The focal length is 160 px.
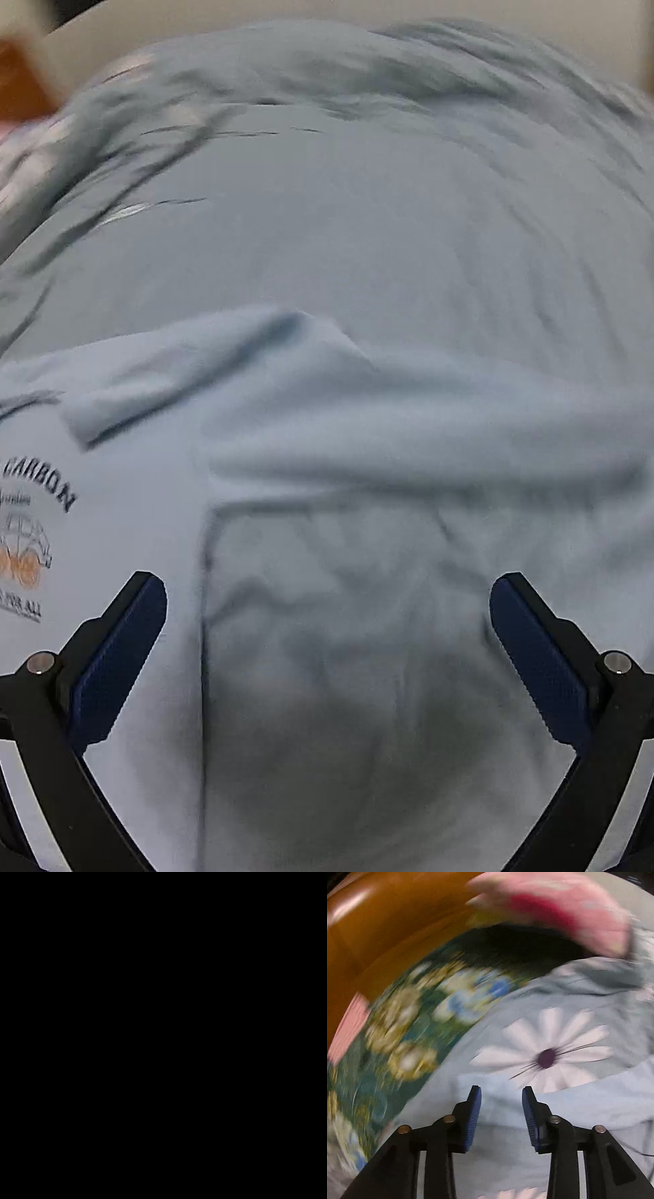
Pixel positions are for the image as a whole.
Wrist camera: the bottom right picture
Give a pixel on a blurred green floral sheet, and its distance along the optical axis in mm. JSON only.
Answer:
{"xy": [409, 1036], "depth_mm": 321}

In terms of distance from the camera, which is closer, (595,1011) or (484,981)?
(595,1011)

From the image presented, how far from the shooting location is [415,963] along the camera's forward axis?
0.524m

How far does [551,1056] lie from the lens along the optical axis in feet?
0.733

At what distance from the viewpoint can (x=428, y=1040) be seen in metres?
0.308

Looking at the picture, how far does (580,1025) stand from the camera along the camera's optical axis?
9.54 inches

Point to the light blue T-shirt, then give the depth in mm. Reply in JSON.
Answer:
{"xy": [597, 1098], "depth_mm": 174}

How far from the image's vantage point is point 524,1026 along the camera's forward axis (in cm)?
25.7

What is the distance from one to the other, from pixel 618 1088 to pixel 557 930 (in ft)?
1.173

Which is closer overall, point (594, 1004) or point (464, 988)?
point (594, 1004)

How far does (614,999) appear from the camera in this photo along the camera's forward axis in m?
0.253

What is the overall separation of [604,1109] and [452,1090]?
23.0 cm

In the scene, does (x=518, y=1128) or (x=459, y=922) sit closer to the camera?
(x=518, y=1128)

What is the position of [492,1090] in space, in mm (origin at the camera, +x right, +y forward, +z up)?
(2, 204, -76)

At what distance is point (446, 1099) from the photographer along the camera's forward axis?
0.660 feet

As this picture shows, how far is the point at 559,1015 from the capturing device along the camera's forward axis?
0.851 ft

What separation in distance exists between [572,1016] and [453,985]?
11.96 inches

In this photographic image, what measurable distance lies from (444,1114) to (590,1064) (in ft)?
0.765

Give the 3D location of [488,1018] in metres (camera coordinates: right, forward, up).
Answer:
(-0.003, 0.274, 0.030)
